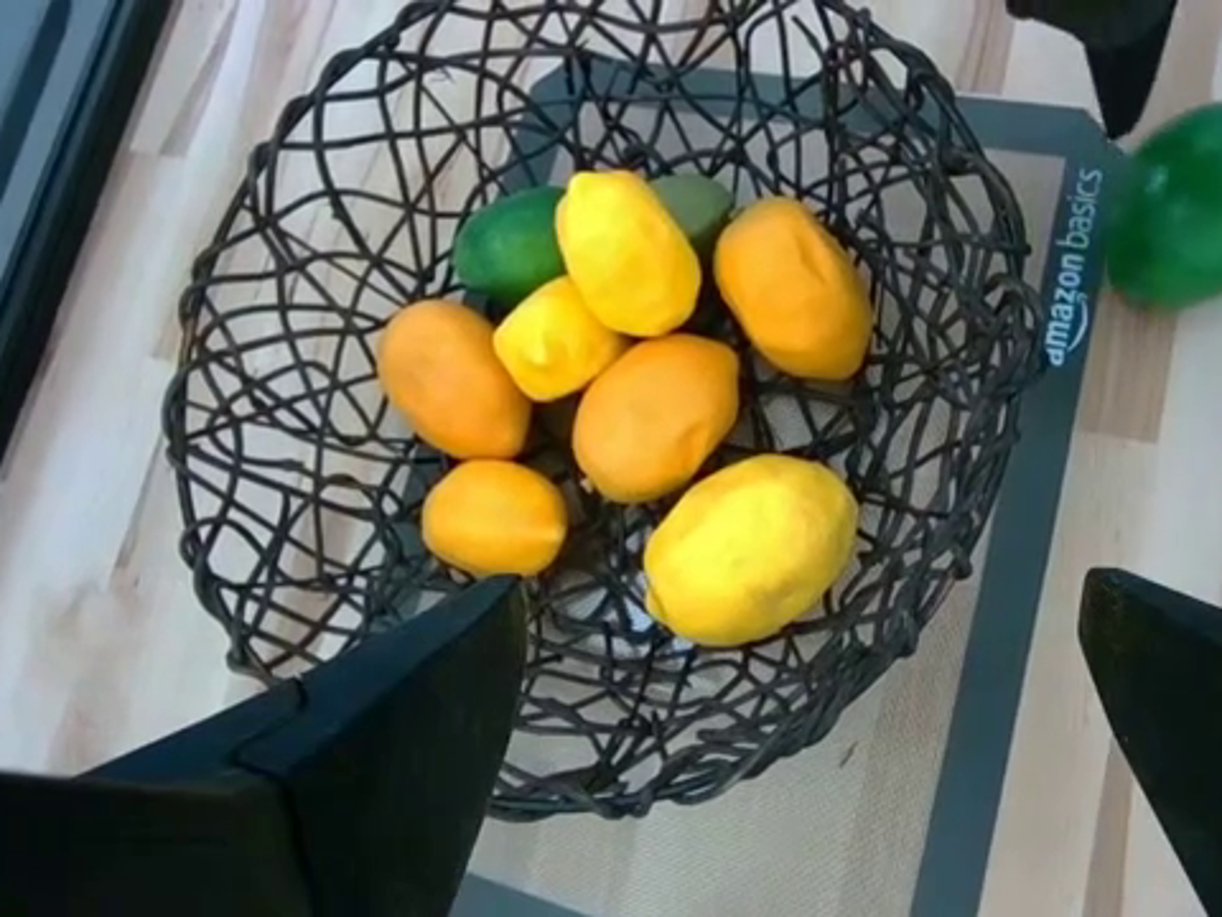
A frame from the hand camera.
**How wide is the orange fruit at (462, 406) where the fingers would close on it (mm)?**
49 millimetres

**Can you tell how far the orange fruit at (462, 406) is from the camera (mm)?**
343 millimetres

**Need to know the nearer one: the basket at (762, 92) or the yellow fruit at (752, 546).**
the yellow fruit

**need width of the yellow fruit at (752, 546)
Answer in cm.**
8.1 centimetres

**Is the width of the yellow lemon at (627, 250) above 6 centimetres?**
no

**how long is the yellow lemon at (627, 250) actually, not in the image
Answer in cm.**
6.5 centimetres

